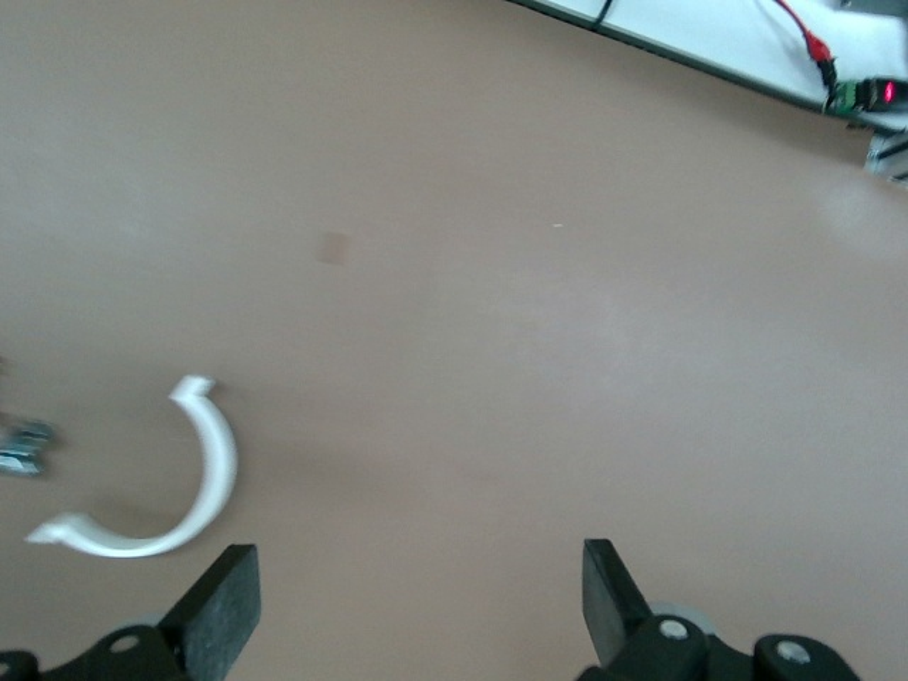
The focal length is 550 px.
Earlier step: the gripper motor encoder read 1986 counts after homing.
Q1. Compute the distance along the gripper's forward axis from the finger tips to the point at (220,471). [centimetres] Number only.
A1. 32.5

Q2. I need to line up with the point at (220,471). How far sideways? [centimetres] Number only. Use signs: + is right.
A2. -20.5

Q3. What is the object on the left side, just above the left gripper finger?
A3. A white curved piece

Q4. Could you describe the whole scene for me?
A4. The view is mostly a smooth, slightly shiny beige-grey surface, with two black gripper fingers reaching in from the bottom. Some items lie toward the left, partly blurred. In the top right corner there is a white surface with a dark edge, holding a red cable and a small device with a glowing red light.

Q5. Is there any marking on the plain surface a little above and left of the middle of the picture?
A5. Yes, there is a small, faint brownish patch that is slightly darker than the surface around it.

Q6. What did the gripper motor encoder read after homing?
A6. It read 1986 counts.

